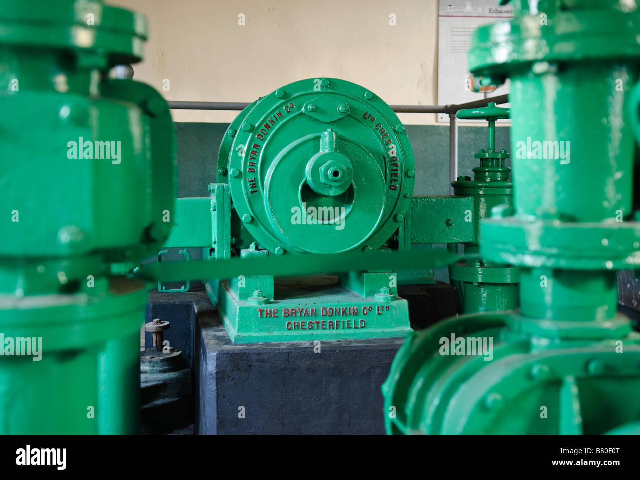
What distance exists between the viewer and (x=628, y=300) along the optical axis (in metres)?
2.97

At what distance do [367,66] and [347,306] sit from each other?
277cm

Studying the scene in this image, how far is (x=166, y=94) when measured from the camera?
4.52 m

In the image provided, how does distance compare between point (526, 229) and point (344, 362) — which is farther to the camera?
point (344, 362)

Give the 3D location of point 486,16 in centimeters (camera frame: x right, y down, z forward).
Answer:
(121, -162, 492)

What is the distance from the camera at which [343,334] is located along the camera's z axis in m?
2.37

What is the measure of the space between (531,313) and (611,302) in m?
0.10

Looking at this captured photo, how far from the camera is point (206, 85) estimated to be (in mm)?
4490

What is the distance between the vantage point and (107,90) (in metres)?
0.90

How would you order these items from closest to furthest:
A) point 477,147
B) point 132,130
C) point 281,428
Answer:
point 132,130
point 281,428
point 477,147

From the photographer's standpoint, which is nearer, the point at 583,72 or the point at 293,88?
the point at 583,72

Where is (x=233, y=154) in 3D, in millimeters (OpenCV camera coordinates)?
(-299, -295, 2337)

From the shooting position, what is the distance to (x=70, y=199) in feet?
2.54

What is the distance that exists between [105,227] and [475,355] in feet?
1.69

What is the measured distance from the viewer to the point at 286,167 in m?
2.28

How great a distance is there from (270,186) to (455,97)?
9.84ft

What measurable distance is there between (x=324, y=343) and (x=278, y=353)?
17 centimetres

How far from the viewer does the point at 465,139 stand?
4.86 m

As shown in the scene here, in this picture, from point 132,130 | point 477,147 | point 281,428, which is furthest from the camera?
point 477,147

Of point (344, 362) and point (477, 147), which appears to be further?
point (477, 147)

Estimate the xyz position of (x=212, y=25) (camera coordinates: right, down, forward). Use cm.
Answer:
(-71, -141, 447)

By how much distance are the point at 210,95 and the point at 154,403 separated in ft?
7.91

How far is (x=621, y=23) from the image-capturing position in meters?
0.82
